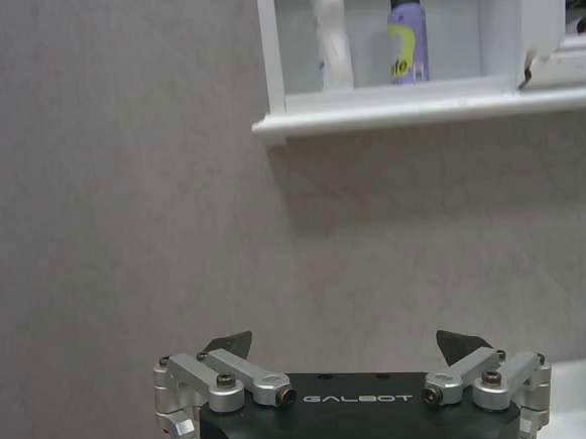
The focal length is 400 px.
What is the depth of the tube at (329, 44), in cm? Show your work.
Actual size ≈ 3.3 cm
Edges: (319, 46), (348, 42)
Size in pixels = √((348 - 319)² + (46 - 42)²) = 29 px
Distance = focal length · actual size / size in pixels = 400 · 3.3 / 29 = 45.5 cm
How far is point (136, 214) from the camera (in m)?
0.530
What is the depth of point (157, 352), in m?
0.566
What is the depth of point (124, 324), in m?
0.554
